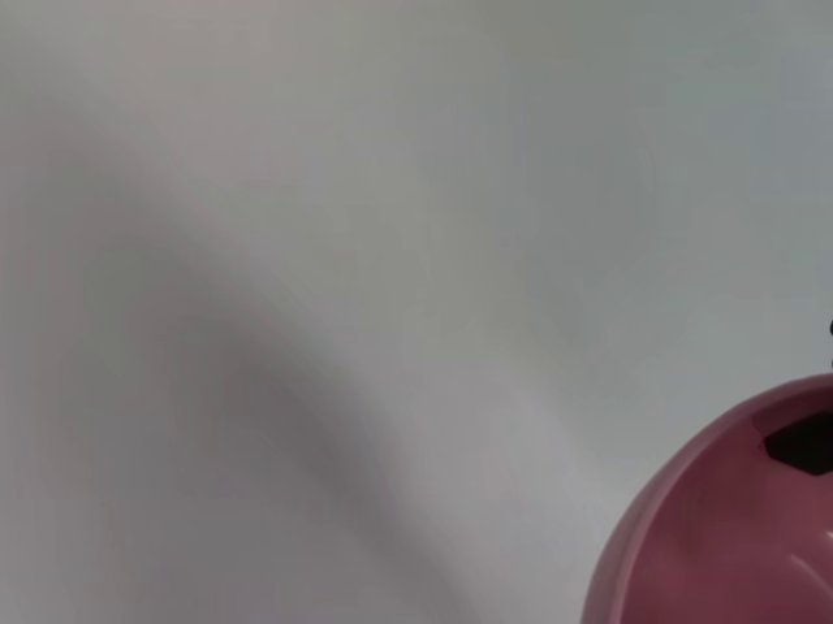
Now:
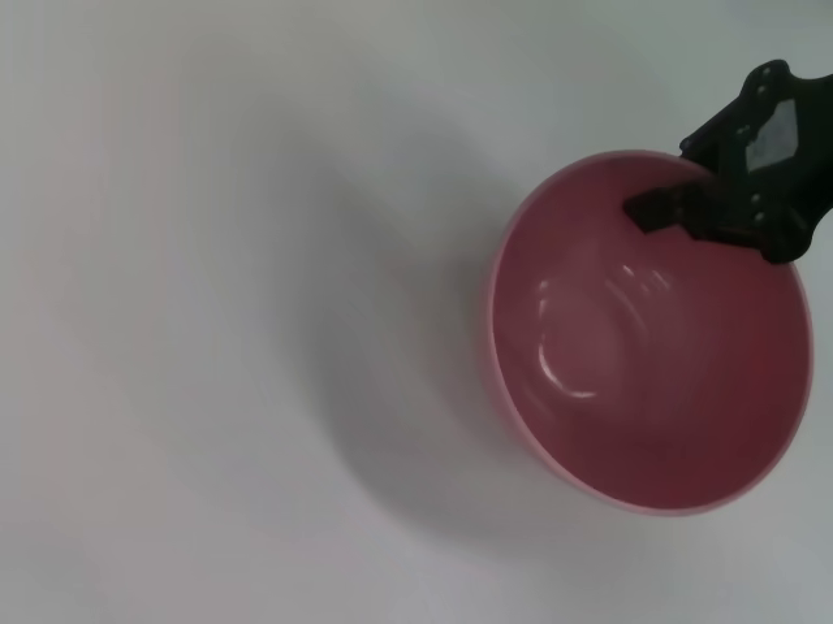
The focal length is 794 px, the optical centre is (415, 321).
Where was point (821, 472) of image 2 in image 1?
out of view
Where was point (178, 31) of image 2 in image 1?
out of view
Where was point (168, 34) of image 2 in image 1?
out of view
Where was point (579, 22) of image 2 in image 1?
out of view
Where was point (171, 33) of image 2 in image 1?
out of view
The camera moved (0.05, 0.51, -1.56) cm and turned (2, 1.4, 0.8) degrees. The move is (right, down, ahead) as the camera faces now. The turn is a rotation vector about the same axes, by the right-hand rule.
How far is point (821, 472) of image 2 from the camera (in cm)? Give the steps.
Same point in image 1: out of view, so can't triangulate
Estimated depth ≈ 40.0 cm
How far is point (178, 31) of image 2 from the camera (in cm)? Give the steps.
Same point in image 1: out of view, so can't triangulate
Estimated depth ≈ 34.8 cm
